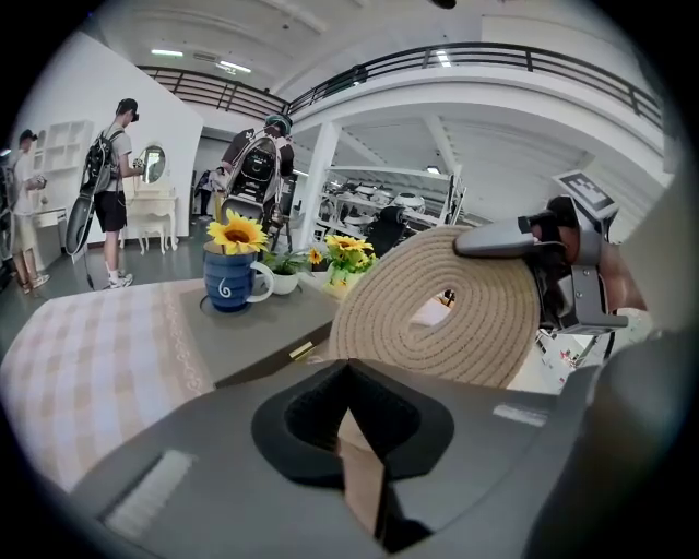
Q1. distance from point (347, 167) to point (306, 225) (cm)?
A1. Somewhere around 112.7 centimeters.

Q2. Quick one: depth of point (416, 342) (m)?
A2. 0.152 meters, roughly.

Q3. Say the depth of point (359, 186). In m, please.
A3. Maybe 2.047 meters.

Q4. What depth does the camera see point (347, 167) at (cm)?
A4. 203.0 centimeters from the camera.

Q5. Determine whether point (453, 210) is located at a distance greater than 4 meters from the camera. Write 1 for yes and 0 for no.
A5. 0

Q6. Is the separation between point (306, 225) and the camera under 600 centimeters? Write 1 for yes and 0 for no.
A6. 1

